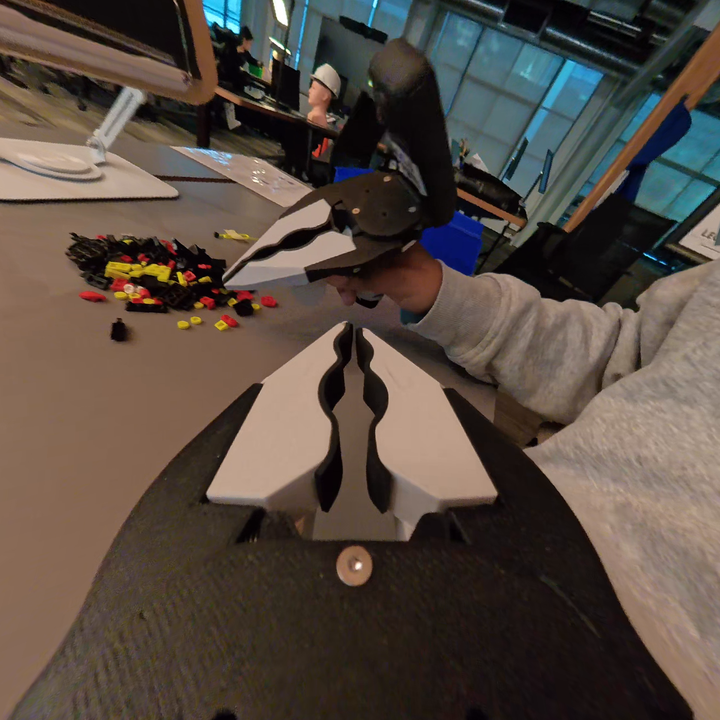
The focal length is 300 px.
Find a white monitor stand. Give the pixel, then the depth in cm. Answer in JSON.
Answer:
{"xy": [78, 171], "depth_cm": 37.0}

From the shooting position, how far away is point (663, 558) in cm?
17.0

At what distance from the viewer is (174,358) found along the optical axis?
22.8 centimetres

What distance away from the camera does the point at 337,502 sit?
191 millimetres

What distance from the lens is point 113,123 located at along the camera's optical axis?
398mm

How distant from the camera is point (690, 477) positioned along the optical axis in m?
0.186

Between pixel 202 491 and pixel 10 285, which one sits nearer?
pixel 202 491

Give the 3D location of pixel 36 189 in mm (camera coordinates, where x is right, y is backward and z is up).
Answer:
(-345, -322, 182)

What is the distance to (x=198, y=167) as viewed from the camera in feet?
1.908

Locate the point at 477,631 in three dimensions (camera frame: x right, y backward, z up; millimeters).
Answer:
(17, -43, -39)

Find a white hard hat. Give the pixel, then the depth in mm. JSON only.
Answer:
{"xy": [327, 75], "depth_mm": 2476}

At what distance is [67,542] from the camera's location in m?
0.134

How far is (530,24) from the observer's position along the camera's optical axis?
13.971ft

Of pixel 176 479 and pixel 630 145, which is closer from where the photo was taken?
pixel 176 479

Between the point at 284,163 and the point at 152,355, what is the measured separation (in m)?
3.397

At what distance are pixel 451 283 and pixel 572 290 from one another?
232.9 cm

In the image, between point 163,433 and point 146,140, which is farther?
point 146,140

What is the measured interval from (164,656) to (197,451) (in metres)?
0.040

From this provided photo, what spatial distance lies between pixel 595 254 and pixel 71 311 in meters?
2.627
